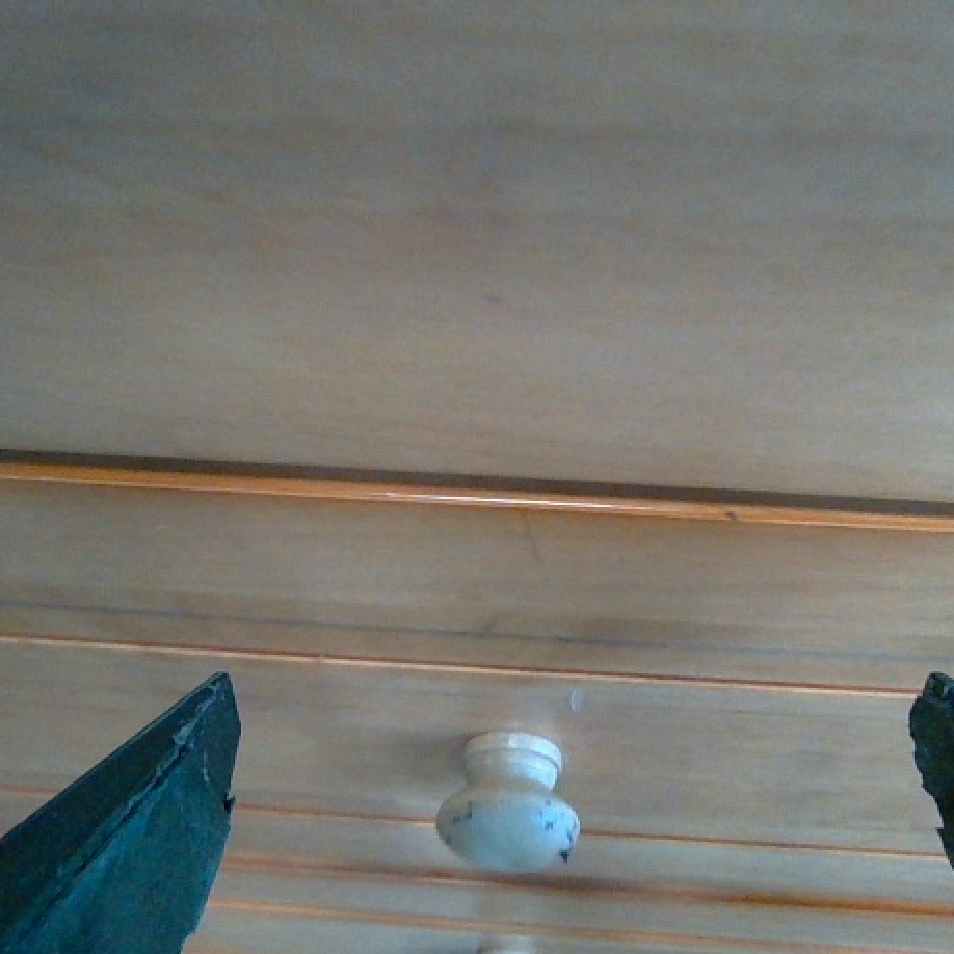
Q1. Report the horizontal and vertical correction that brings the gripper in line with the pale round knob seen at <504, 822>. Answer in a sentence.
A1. Move 0.6 centimetres to the left and 4.8 centimetres down to align with the pale round knob seen at <504, 822>.

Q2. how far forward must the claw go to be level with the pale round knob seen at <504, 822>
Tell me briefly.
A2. 2.1 centimetres from the fingertips.

